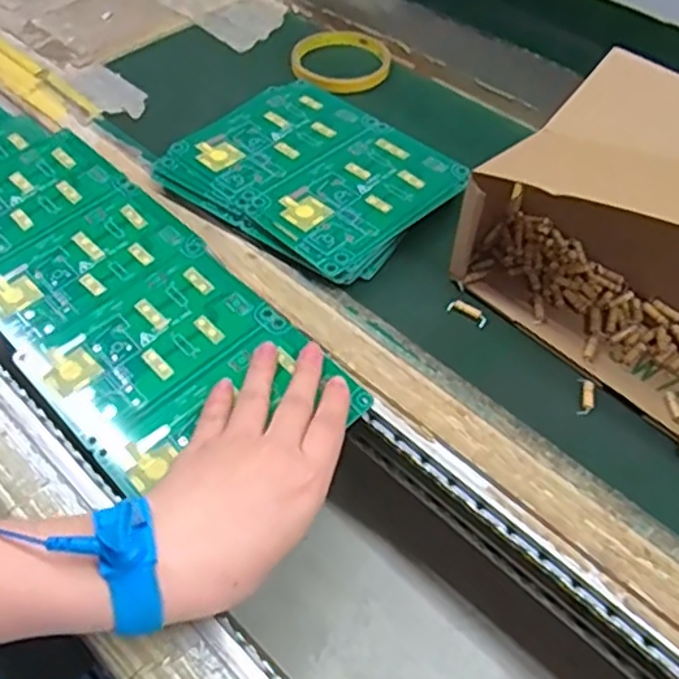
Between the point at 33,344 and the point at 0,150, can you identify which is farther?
the point at 0,150

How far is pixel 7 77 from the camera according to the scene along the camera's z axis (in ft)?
1.971

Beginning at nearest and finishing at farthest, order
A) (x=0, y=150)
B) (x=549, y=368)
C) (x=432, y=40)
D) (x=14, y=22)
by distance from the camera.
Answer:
(x=549, y=368) → (x=0, y=150) → (x=432, y=40) → (x=14, y=22)

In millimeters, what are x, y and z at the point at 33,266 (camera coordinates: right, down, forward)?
(-199, -48, 469)

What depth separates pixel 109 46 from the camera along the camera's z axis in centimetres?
64.6

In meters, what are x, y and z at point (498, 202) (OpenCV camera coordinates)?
(0.101, -0.087, 0.465)

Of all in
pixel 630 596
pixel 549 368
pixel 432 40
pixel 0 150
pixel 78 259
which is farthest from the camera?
pixel 432 40

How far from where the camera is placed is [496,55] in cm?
55.9

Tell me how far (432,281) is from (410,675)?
237 millimetres

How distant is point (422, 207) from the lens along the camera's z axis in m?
0.485

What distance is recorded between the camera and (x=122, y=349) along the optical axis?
435mm

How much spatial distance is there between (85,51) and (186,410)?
0.400 m

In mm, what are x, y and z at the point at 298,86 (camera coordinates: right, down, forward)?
(-32, -198, 567)

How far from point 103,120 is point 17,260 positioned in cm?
15.2

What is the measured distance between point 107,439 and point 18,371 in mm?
77

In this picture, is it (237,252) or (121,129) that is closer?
(237,252)

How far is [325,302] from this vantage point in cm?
45.7

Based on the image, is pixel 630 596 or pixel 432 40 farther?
pixel 432 40

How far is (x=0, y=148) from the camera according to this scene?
53.7 centimetres

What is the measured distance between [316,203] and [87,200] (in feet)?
0.538

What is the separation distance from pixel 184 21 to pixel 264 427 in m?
0.457

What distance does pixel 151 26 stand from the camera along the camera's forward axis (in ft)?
2.164

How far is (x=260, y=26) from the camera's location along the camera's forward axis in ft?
2.175
